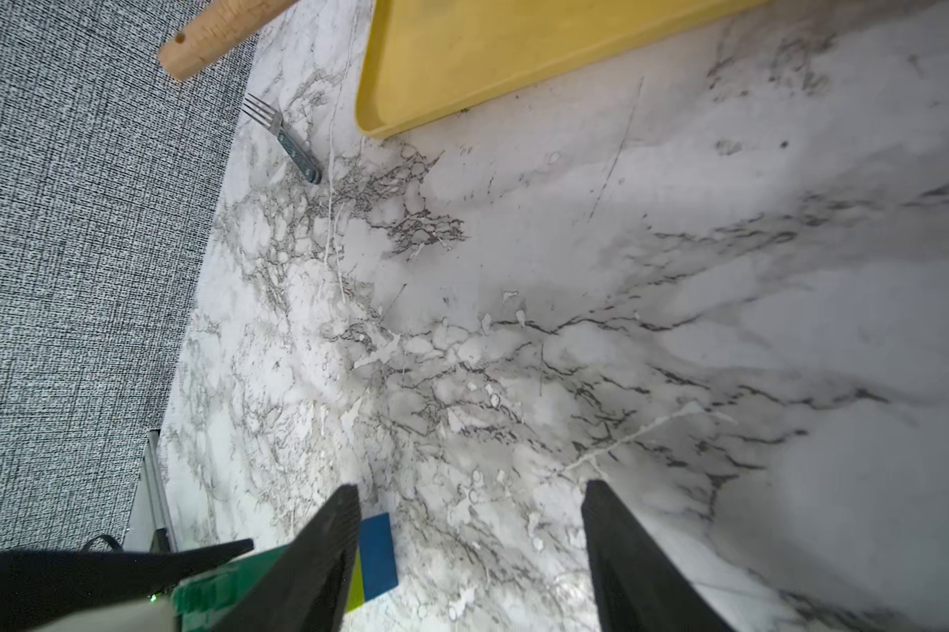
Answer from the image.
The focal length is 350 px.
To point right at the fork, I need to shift 5.6 inches to the left and 1.8 inches up.
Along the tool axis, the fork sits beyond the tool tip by 10.7 inches.
